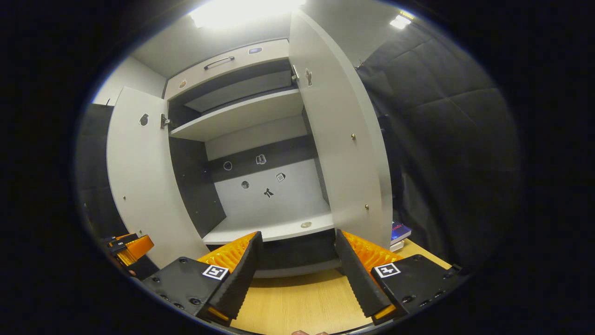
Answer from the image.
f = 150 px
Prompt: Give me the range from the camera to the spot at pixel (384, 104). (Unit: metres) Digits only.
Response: 0.798

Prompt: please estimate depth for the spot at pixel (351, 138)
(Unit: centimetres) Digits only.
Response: 16.9

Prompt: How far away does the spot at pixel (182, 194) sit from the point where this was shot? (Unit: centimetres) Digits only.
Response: 38.4

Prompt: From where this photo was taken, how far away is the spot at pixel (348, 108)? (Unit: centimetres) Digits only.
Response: 14.9

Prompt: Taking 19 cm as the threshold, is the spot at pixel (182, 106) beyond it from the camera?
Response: Yes.

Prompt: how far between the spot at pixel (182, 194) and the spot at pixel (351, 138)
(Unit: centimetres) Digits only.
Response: 52.2

